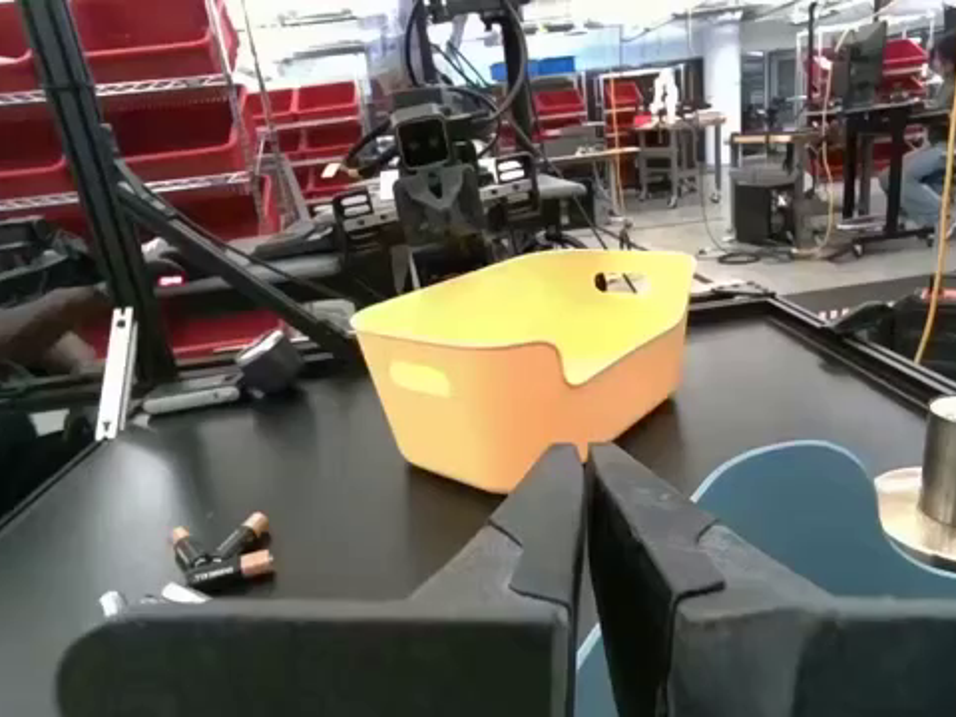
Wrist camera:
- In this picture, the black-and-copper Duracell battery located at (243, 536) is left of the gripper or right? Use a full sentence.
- From the hand's current position, the black-and-copper Duracell battery located at (243, 536) is to the left.
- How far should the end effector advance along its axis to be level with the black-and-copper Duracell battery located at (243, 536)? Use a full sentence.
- The approach-axis offset between the TCP and the black-and-copper Duracell battery located at (243, 536) is 0.268 m.
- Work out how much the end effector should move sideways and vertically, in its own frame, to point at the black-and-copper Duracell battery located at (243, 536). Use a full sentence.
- Move the gripper 0.191 m to the left and 0.208 m down.
